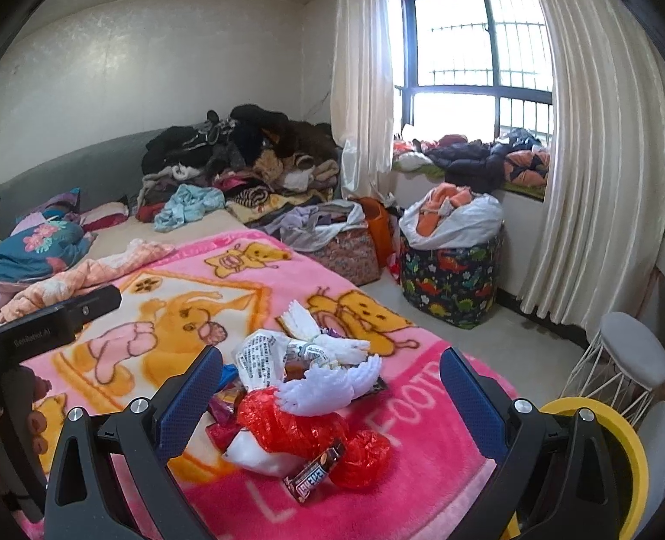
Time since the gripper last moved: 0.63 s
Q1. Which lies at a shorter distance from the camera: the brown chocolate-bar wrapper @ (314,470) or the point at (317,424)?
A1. the brown chocolate-bar wrapper @ (314,470)

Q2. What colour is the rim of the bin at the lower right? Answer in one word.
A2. Yellow

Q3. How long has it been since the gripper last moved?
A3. It has been 0.63 s since the gripper last moved.

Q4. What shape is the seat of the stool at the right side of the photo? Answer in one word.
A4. Round

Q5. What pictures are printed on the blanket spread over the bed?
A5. The blanket is printed with cartoon animal figures.

